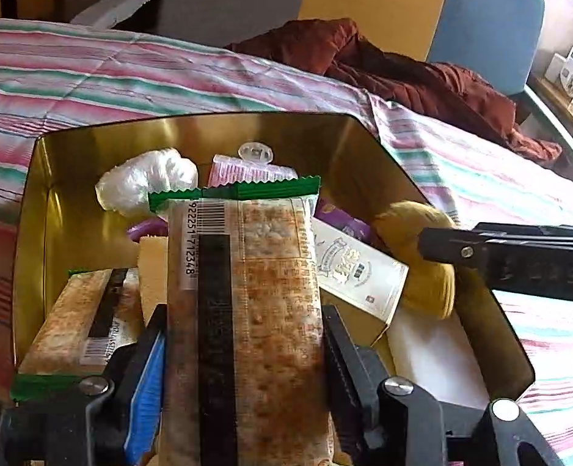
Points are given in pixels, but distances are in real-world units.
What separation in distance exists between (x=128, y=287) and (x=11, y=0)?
45.08 inches

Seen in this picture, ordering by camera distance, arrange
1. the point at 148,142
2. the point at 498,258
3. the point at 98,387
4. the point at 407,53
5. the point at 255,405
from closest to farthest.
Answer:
1. the point at 98,387
2. the point at 255,405
3. the point at 498,258
4. the point at 148,142
5. the point at 407,53

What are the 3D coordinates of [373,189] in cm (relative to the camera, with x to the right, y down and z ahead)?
(7.7, -3.7, 32.3)

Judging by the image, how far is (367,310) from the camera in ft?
0.619

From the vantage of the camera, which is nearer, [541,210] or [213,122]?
[213,122]

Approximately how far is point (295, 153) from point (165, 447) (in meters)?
0.292

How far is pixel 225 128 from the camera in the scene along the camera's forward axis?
0.299m

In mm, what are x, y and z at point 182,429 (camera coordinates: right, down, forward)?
(-27, 53, 89)

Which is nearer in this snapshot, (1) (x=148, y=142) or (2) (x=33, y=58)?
(1) (x=148, y=142)

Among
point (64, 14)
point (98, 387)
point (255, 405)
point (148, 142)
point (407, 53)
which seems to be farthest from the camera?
point (64, 14)

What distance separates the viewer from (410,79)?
60.8 cm

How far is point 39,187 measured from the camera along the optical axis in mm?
220

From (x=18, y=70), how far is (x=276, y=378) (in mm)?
502

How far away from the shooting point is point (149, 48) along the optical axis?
452 mm

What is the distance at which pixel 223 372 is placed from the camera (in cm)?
9.7

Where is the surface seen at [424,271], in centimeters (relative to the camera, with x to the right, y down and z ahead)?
(8.8, 2.5, 22.6)

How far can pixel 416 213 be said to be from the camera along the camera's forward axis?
239mm

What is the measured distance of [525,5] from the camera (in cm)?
81.9

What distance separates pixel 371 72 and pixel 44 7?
1109 mm

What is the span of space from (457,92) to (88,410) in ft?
2.363

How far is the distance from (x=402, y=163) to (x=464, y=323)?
22.4 centimetres

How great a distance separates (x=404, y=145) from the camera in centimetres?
44.1
